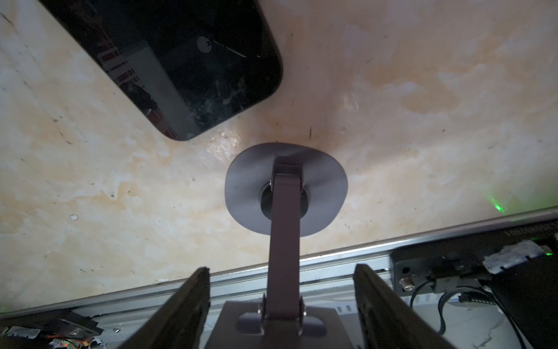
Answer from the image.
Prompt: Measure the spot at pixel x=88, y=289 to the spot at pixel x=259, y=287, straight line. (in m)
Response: Around 0.203 m.

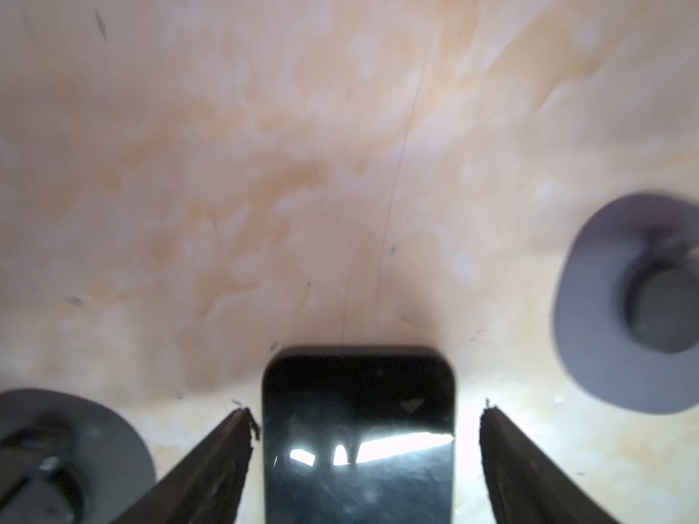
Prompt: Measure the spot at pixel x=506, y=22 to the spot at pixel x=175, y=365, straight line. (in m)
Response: Around 0.177 m.

